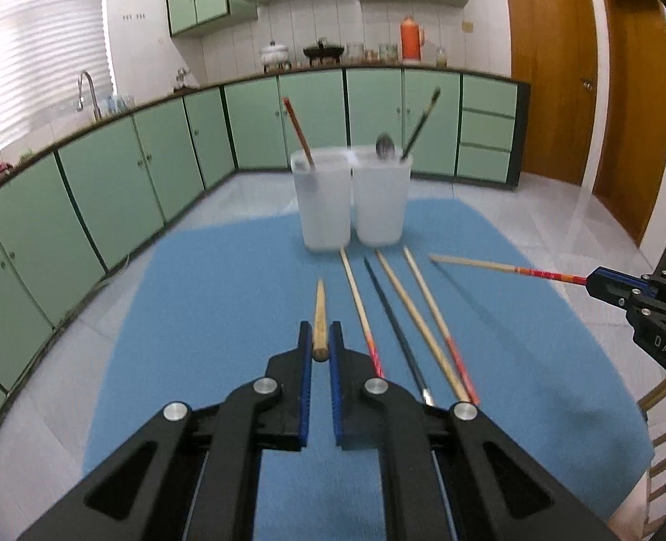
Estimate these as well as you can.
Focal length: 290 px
Distance of the surface at (405, 59) from the lens? No need to be exact. Don't use digits. One hundred forty centimetres
Find a dark chopstick and give the pixel. (421, 123)
Who's farther from the camera here, the blue mat at pixel (224, 292) or the surface at (175, 148)? The surface at (175, 148)
Estimate depth: the spoon. No need to be exact. Don't use digits. Thirty-six centimetres
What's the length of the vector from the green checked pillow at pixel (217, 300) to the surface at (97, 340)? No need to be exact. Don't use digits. No green checked pillow in this image
